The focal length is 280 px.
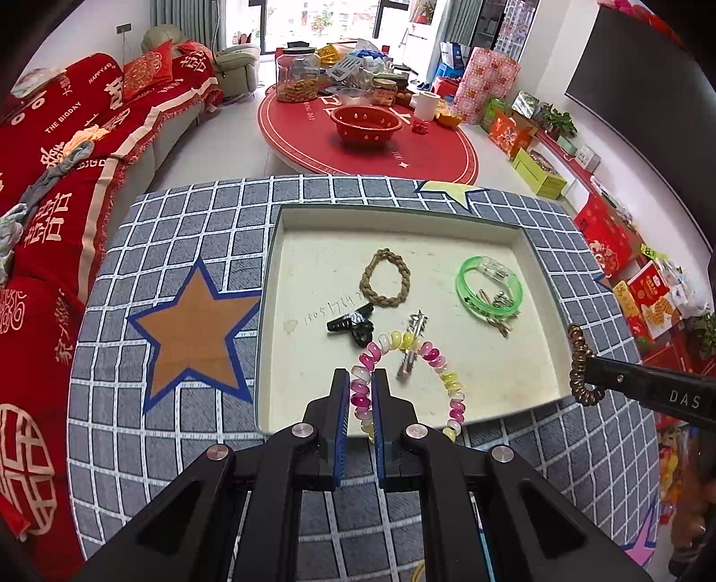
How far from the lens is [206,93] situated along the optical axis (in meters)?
1.181

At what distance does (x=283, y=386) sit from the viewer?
20.2cm

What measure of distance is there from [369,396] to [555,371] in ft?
0.769

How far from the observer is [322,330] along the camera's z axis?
0.227 meters

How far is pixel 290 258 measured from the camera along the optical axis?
0.261 meters

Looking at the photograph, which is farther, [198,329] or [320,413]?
[198,329]

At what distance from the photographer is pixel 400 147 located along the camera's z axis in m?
0.636

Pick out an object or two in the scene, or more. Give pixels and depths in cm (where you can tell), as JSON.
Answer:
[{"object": "grey checked cloth", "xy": [188, 447], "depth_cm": 16.5}, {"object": "shallow cream tray", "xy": [514, 365], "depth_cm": 23.4}, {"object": "braided band", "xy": [384, 278]}, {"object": "glossy pink-and-yellow coil tie", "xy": [441, 363]}]

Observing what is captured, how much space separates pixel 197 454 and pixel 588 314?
47.0 centimetres

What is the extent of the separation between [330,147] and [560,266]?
561 mm

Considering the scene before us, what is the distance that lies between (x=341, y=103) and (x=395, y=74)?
0.319 m

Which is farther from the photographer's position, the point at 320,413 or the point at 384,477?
the point at 320,413

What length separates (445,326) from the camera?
24.4cm

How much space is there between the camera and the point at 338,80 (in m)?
0.797

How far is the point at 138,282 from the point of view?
0.228 meters

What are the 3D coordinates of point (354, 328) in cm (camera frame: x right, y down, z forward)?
(-0.5, 1.8, 21.9)

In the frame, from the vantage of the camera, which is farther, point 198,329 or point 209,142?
point 209,142

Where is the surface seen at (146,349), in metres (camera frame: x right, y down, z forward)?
(-0.199, 0.040, 0.197)
